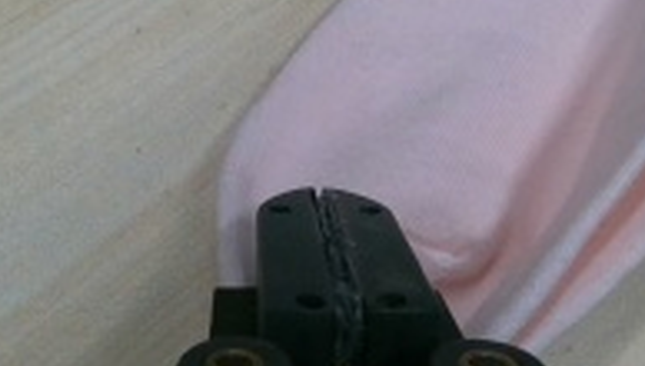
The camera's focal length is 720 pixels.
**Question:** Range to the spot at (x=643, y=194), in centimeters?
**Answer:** about 11.6cm

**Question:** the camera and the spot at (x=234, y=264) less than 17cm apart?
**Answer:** yes

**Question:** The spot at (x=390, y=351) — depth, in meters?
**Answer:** about 0.077m

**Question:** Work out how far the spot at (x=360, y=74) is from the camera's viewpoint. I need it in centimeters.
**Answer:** about 11.7cm

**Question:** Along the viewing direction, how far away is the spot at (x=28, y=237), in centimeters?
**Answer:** about 11.2cm

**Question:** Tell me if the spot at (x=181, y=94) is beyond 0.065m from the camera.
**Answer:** yes

